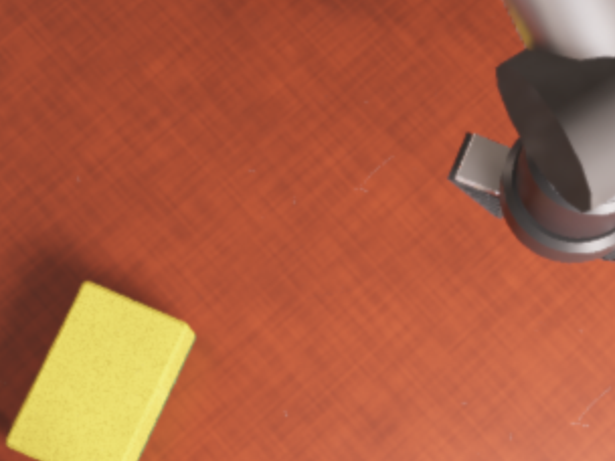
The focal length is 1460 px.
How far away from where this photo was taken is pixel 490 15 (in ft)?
3.020

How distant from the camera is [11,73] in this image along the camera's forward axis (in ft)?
3.043

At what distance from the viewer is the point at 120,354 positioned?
2.770ft

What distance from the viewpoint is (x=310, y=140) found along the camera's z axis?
908mm

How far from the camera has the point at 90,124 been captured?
0.918 metres

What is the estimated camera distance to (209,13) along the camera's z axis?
930mm

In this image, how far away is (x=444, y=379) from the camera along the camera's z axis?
871 mm

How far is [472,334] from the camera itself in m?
0.876

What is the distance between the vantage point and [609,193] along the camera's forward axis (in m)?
0.487
